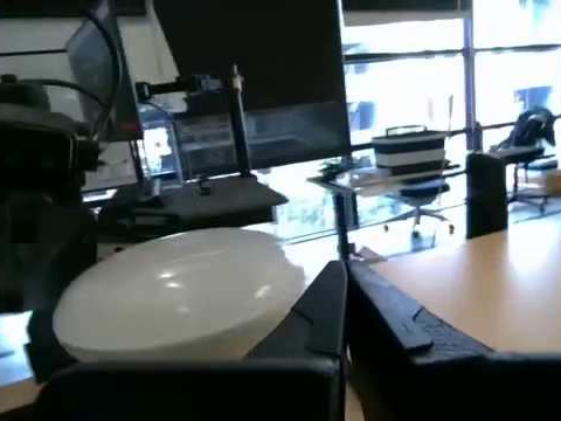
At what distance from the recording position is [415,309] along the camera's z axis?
0.237ft

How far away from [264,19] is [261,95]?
57.9 centimetres

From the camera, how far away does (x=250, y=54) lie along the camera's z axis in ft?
9.901

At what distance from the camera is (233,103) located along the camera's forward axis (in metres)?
1.337

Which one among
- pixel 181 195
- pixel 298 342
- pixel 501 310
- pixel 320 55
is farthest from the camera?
pixel 320 55

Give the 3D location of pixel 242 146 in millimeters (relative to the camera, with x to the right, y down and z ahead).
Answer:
(-135, -230, 1384)

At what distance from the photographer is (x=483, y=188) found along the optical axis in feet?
3.734

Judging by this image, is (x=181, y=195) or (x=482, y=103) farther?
(x=482, y=103)

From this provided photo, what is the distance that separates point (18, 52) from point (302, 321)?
10.199 feet

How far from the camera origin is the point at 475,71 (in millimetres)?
3411

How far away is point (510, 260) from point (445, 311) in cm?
29.9

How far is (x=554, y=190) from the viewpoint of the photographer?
3.308m

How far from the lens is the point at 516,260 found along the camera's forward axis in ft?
2.817

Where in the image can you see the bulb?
(182,291)

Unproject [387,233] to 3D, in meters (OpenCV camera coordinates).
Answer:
(0.929, 0.198, 3.221)

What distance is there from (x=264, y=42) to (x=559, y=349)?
9.772 feet

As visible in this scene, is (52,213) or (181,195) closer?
(52,213)

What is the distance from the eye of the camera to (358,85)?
325.7cm
